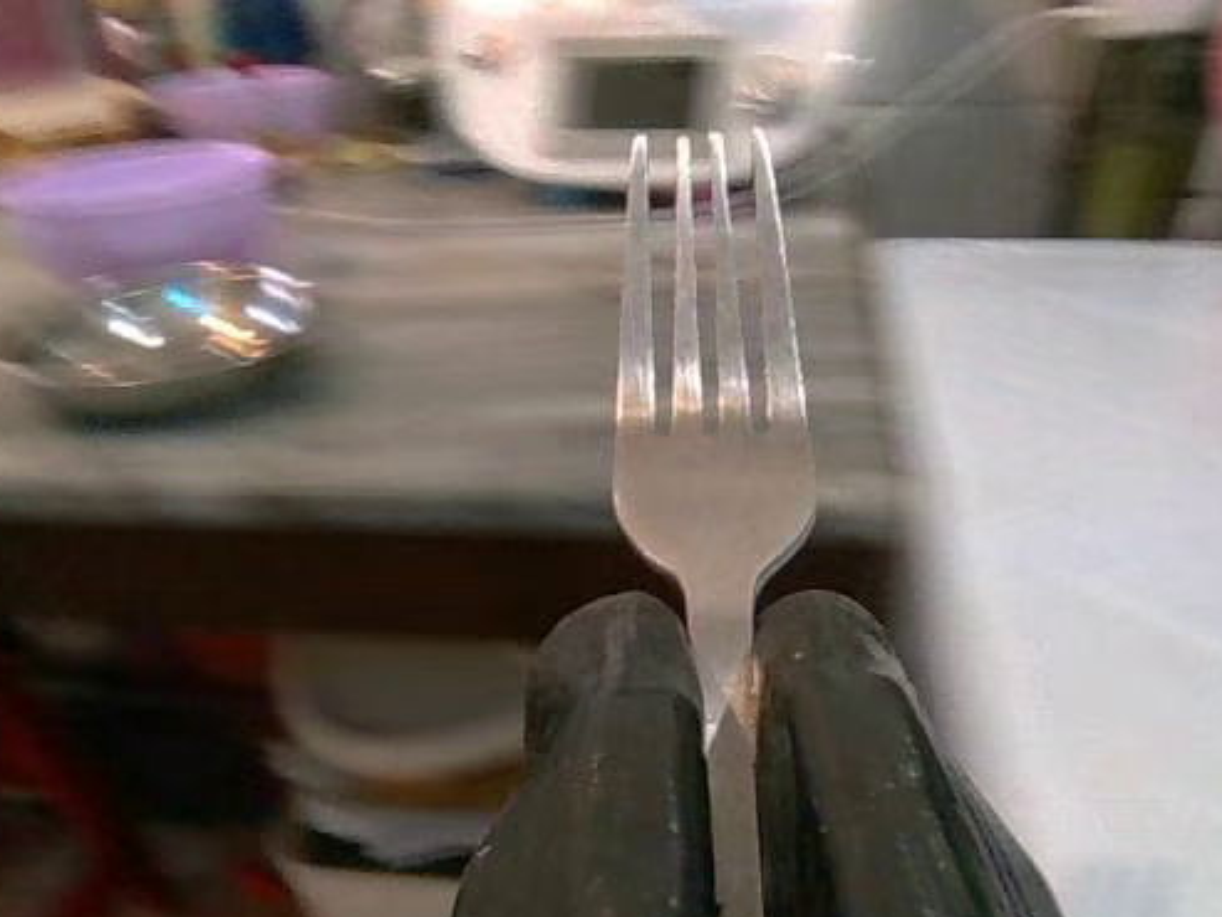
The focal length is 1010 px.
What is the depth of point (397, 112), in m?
0.868
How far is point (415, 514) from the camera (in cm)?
37.3
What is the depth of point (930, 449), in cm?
37.1
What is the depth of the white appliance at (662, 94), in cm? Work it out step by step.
Actual size ≈ 27.8 cm
Endpoints: (442, 94), (839, 94)
Size in the image = 839 - 442 = 397 px
Depth = focal length * actual size / size in the image = 1010 * 27.8 / 397 = 70.7 cm
